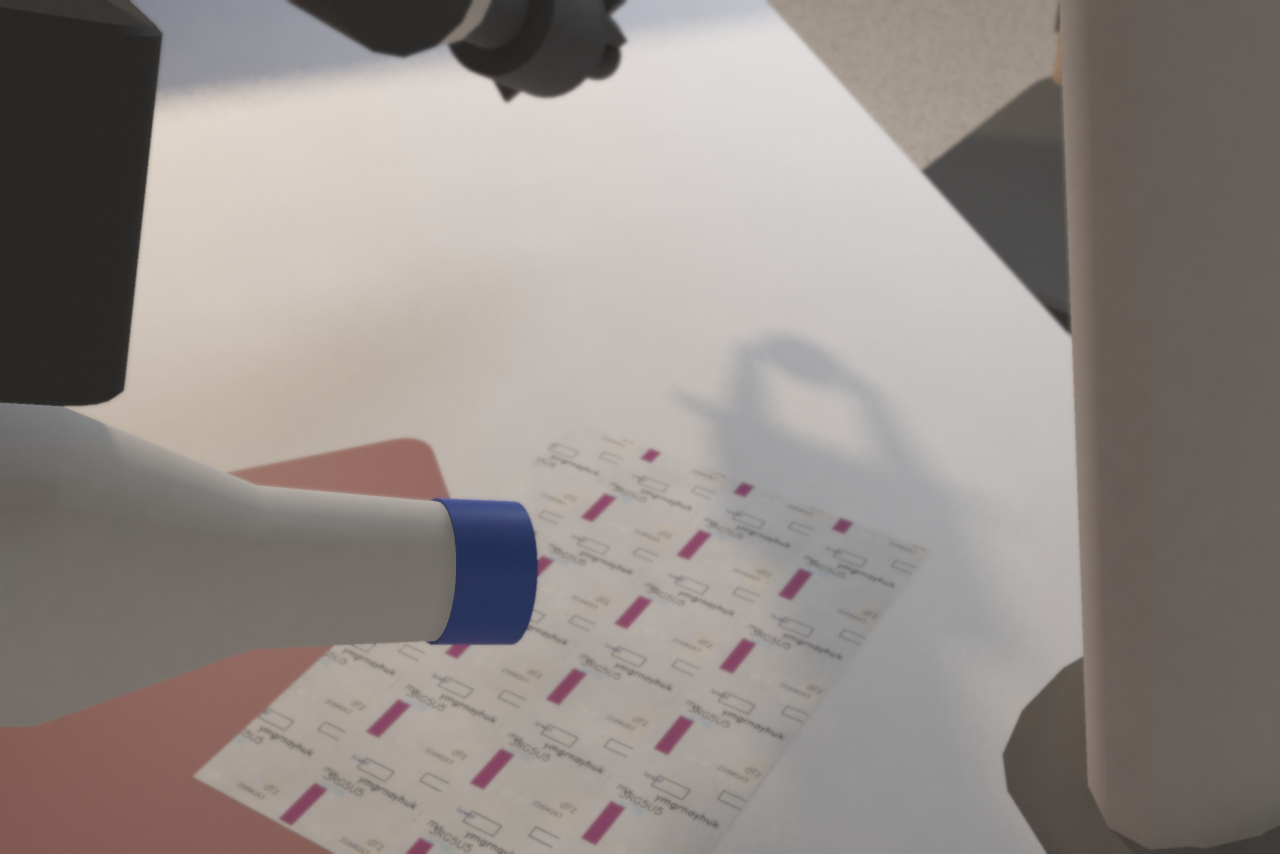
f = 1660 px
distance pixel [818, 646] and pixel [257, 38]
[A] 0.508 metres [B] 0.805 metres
B
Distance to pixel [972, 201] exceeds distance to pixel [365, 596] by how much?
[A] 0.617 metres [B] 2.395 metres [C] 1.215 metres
C
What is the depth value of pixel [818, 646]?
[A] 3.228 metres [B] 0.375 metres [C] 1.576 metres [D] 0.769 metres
D
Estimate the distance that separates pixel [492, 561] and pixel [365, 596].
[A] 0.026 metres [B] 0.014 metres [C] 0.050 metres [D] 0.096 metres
A
